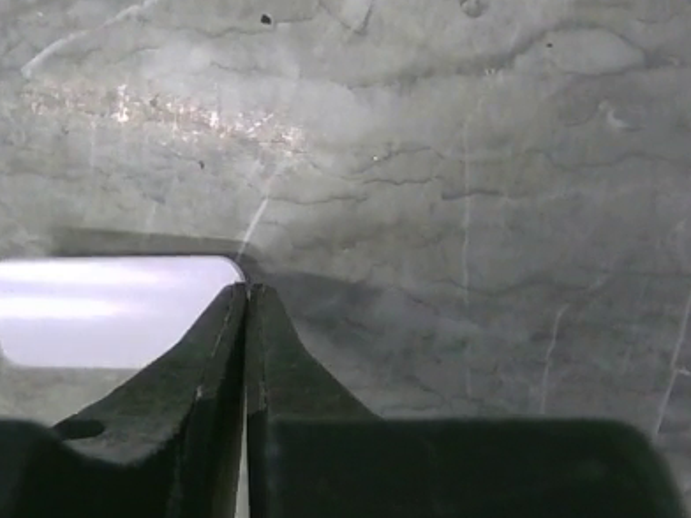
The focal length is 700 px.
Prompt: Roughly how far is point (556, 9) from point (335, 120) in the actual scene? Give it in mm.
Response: ~45mm

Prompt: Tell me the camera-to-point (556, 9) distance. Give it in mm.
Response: ~124mm

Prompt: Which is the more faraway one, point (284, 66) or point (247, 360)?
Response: point (284, 66)

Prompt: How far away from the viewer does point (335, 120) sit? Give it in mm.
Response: ~139mm

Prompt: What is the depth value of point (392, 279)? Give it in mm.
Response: ~151mm

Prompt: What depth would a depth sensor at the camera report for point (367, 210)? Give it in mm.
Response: ~146mm

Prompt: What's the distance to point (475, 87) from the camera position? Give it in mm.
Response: ~132mm

